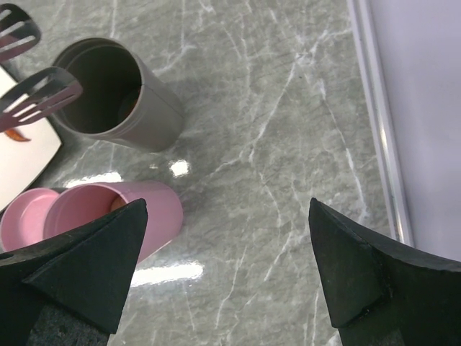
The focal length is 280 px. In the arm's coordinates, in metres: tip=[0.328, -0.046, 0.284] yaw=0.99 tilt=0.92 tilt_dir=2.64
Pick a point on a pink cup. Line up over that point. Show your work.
Pink cup: pixel (83, 203)
Going straight down, the gripper lands at: (252, 191)
Gap right in the picture ≈ -0.193 m
Gap up in the picture ≈ -0.013 m
Picture right, in the arm's axes = (cos(yaw), sin(yaw)) = (cos(0.99), sin(0.99)) = (0.549, 0.836)
Picture up, in the arm's axes = (-sin(yaw), cos(yaw)) = (-0.836, 0.549)
Move = gap right × picture right + gap up × picture up = -0.193 × (0.549, 0.836) + (-0.013) × (-0.836, 0.549) = (-0.095, -0.168) m
New position = tip + move = (0.328, -0.046) + (-0.095, -0.168) = (0.233, -0.214) m
Distance to move = √((-0.095)² + (-0.168)²) = 0.193 m
Lined up to begin with (within 0.02 m)? 0.193 ≥ 0.02, so no
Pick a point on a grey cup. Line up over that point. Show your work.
Grey cup: pixel (125, 107)
Going straight down, the gripper lands at: (252, 191)
Gap right in the picture ≈ -0.194 m
Gap up in the picture ≈ 0.128 m
Picture right, in the arm's axes = (cos(yaw), sin(yaw)) = (cos(0.99), sin(0.99)) = (0.549, 0.836)
Picture up, in the arm's axes = (-sin(yaw), cos(yaw)) = (-0.836, 0.549)
Move = gap right × picture right + gap up × picture up = -0.194 × (0.549, 0.836) + 0.128 × (-0.836, 0.549) = (-0.214, -0.092) m
New position = tip + move = (0.328, -0.046) + (-0.214, -0.092) = (0.114, -0.138) m
Distance to move = √((-0.214)² + (-0.092)²) = 0.233 m
Lined up to begin with (within 0.02 m)? 0.233 ≥ 0.02, so no
